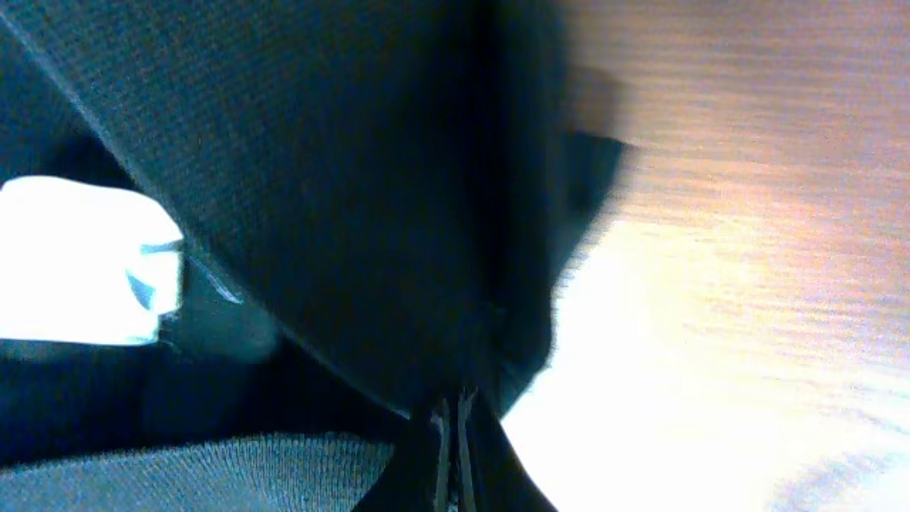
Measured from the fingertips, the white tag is 158 mm away.
